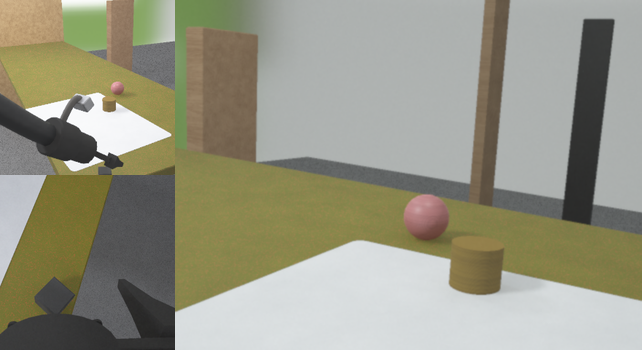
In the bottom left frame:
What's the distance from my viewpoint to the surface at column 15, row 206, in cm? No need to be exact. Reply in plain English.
The estimated depth of the surface at column 15, row 206 from the camera is 23 cm.
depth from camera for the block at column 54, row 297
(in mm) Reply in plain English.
In this image, the depth of the block at column 54, row 297 is roughly 163 mm.
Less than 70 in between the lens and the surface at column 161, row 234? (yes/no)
yes
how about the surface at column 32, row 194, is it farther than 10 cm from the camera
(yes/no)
yes
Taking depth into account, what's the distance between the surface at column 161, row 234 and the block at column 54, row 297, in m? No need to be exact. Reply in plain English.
The real-world distance between the surface at column 161, row 234 and the block at column 54, row 297 is approximately 1.36 m.
